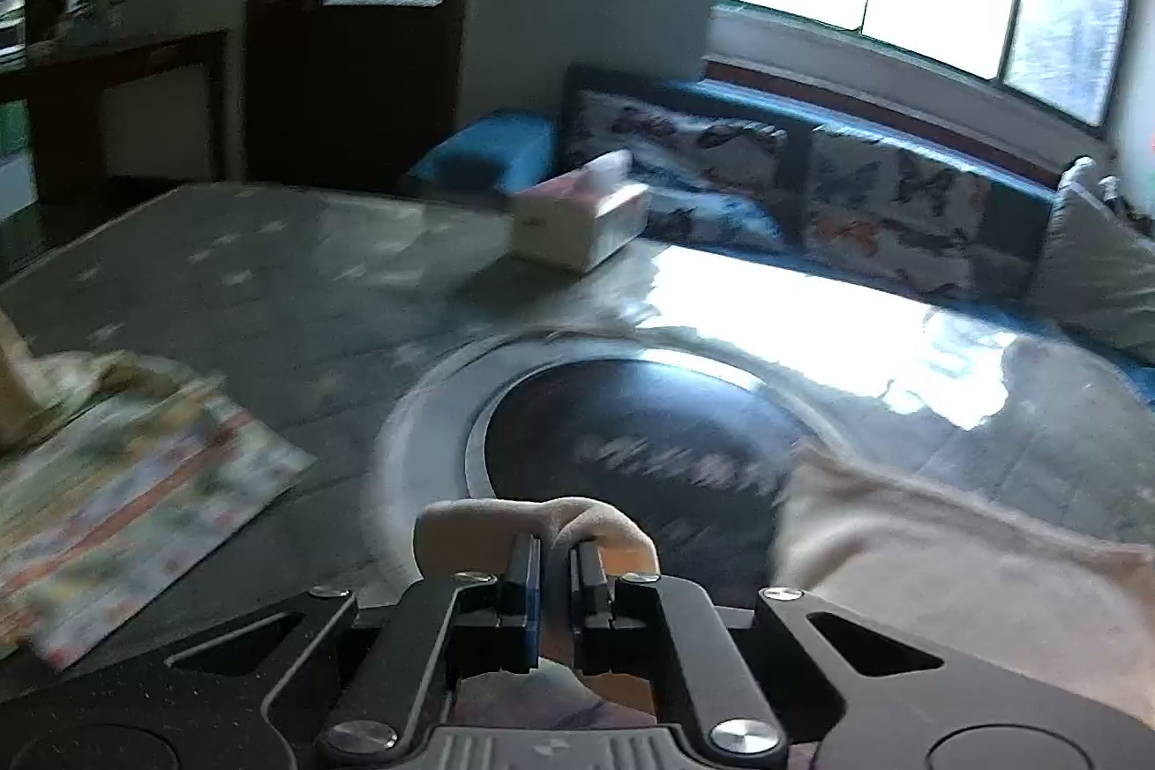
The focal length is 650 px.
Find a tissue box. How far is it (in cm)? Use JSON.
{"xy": [581, 220], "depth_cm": 54.3}
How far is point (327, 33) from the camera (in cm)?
213.8
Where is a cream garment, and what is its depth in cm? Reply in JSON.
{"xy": [948, 582], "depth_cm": 29.5}
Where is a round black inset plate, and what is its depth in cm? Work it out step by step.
Pixel: (639, 423)
Endpoints: (512, 390), (772, 513)
Size in pixels = sqrt((772 - 512)**2 + (513 - 390)**2) = 288 px
Actual size ~ 17.4 cm
Distance = focal length * actual size / size in pixels = 650 * 17.4 / 288 = 39.3 cm
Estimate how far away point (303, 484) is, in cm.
31.1
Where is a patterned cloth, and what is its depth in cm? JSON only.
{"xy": [109, 503], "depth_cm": 26.6}
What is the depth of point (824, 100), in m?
2.053
